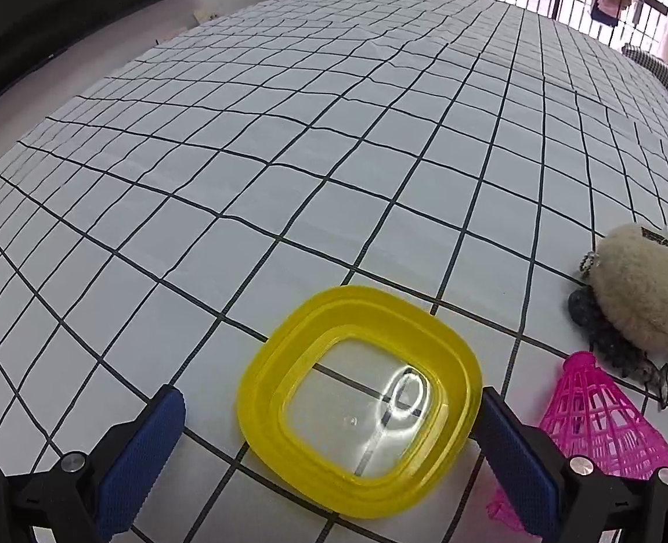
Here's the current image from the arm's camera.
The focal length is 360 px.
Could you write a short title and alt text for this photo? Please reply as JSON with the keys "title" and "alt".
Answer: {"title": "Yellow lid on a checked cloth", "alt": "A yellow-rimmed lid with a clear center lies between two gripper fingers on a white cloth with black grid lines, with a pink netted shuttlecock and a fluffy beige item to the right."}
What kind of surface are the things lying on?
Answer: They are lying on a white cloth with a grid of black lines.
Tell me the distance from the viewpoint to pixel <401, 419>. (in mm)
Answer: roughly 117 millimetres
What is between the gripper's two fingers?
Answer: A yellow lid with a clear center
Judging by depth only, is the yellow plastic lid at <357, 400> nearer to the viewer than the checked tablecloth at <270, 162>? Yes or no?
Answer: yes
